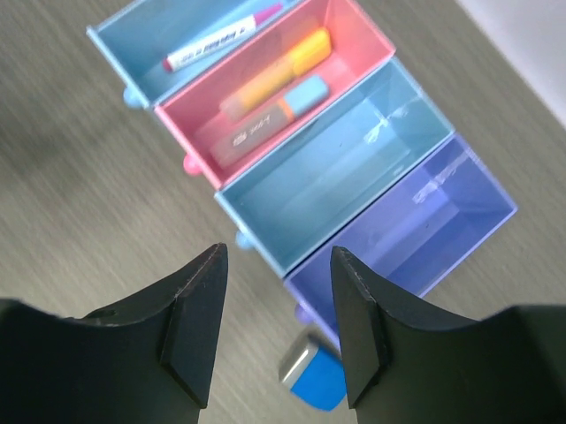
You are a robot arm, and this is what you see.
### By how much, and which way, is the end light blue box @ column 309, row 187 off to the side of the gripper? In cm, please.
Right 2.5 cm.

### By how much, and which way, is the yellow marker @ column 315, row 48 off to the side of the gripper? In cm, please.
Right 2.9 cm.

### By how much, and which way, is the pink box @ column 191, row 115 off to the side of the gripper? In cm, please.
Left 7.2 cm.

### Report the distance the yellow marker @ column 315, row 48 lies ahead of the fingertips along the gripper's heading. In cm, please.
~22.1 cm.

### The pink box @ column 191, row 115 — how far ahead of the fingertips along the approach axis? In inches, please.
~6.1 in.

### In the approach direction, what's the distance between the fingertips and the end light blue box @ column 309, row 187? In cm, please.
~13.7 cm.

